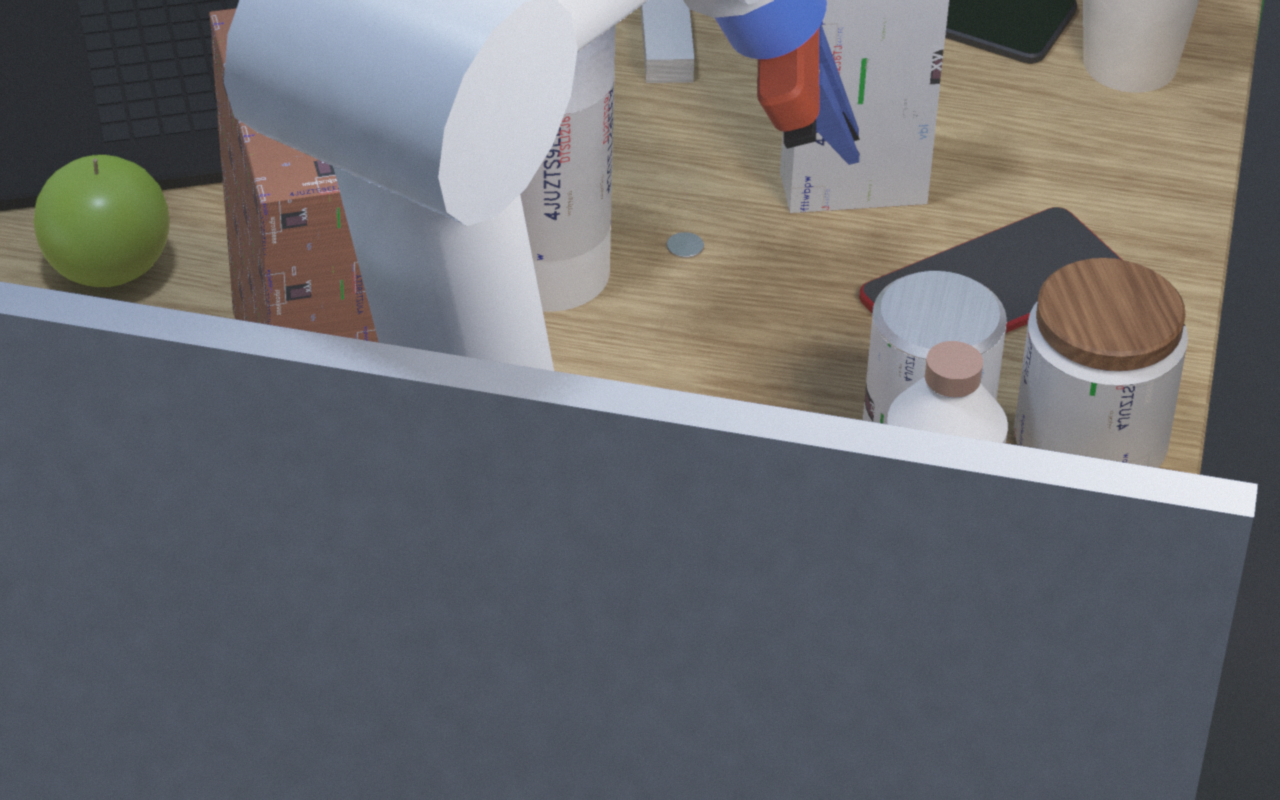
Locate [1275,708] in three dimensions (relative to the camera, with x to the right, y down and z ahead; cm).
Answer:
(56.2, 27.3, 302.0)

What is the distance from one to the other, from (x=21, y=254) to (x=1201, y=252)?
2.368ft

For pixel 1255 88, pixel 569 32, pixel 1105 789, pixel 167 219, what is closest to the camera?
pixel 569 32

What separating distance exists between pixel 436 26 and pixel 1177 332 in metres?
0.622

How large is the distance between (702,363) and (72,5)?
0.521m

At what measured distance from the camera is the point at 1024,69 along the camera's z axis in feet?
7.316

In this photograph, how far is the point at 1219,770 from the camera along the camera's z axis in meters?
2.966

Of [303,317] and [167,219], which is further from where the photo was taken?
[167,219]

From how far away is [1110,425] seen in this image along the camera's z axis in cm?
190.4

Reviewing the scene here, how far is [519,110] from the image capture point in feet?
4.771

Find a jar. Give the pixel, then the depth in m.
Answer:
(1103, 363), 1.878 m

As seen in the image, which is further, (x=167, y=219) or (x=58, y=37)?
(x=58, y=37)

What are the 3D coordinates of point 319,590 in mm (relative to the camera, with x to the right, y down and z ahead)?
(-150, 89, 1595)

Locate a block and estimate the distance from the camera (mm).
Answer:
(667,41), 2212 mm

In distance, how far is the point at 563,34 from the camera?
146.2 cm

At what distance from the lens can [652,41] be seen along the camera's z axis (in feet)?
7.254

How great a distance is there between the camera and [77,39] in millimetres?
2210

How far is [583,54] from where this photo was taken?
75.69 inches

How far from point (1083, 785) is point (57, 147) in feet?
2.826
